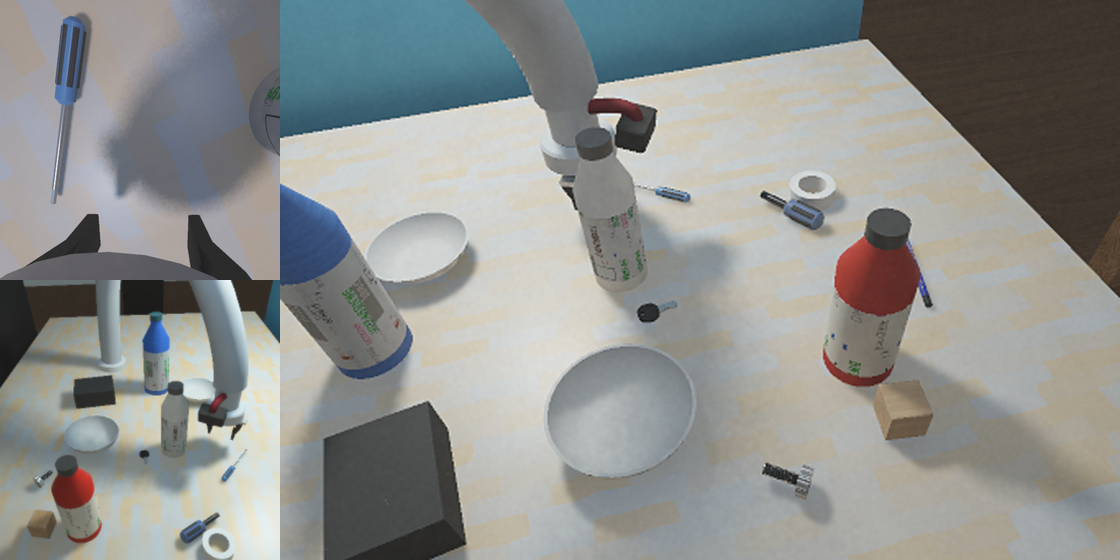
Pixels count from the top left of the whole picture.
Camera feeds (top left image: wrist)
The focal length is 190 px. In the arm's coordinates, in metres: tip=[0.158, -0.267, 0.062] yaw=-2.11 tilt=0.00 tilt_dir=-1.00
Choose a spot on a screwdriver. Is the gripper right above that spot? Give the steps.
Screwdriver: at (67, 82)
Where the gripper would land: (148, 200)
Offset right in the picture ≈ -0.040 m
Offset up in the picture ≈ 0.072 m
Picture right, in the arm's axes = (cos(yaw), sin(yaw)) = (cos(-2.11), sin(-2.11)) = (-0.513, -0.858)
Picture up, in the arm's axes = (-sin(yaw), cos(yaw)) = (0.858, -0.513)
Move = offset right × picture right + offset up × picture up = -0.040 × (-0.513, -0.858) + 0.072 × (0.858, -0.513) = (0.082, -0.003) m
Target = tip + move = (0.158, -0.267) + (0.082, -0.003) = (0.240, -0.270) m
Distance to move = √(0.082² + (-0.003)²) = 0.082 m
Lined up (within 0.02 m)? 0.082 ≥ 0.02, so no
